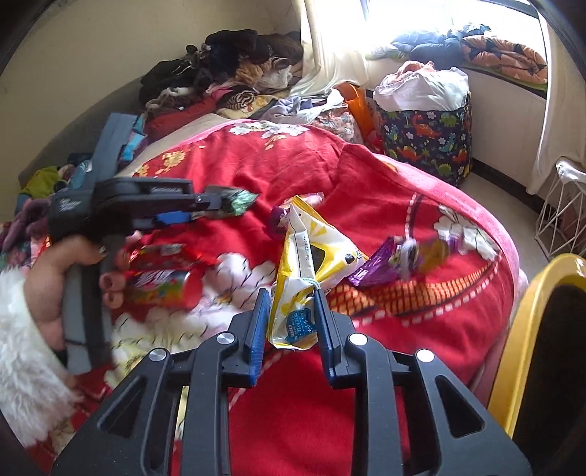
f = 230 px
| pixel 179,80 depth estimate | 118.9 cm. |
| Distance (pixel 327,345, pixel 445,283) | 12.9 cm. |
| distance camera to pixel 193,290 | 16.9 cm. |
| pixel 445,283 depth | 14.6 cm. |
